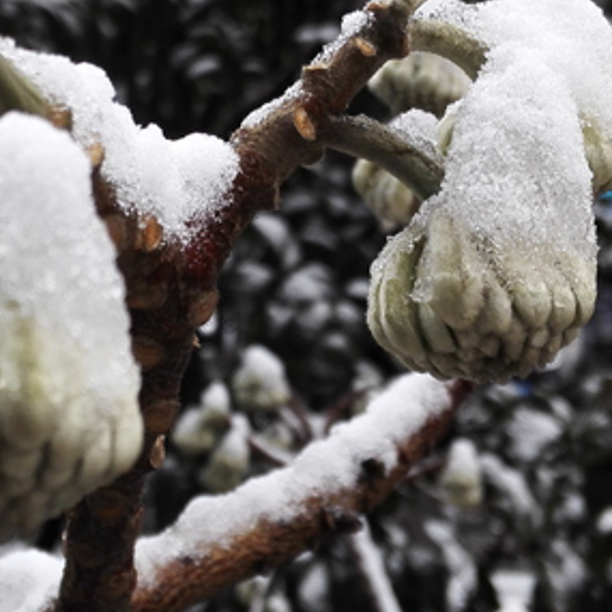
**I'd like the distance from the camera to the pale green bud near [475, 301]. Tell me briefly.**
It's 14.4 cm away.

